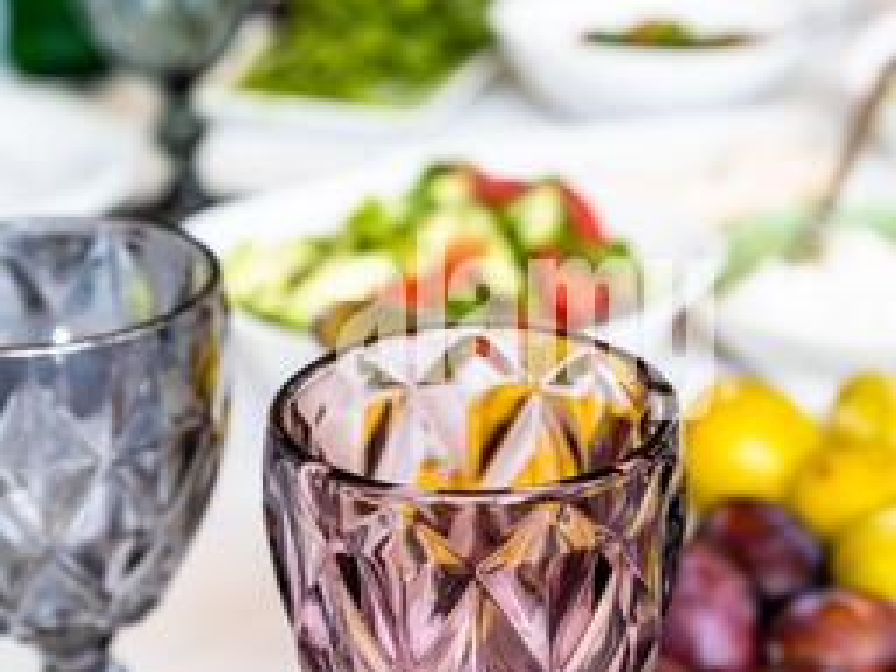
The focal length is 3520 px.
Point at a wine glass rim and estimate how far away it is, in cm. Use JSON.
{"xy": [481, 491], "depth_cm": 75.9}
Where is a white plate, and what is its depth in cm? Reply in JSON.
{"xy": [509, 159], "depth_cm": 133.4}
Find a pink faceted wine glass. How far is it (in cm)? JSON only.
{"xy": [484, 645], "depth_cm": 77.7}
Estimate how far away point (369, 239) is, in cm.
119.4
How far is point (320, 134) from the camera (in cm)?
150.4
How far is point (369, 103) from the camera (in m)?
1.515
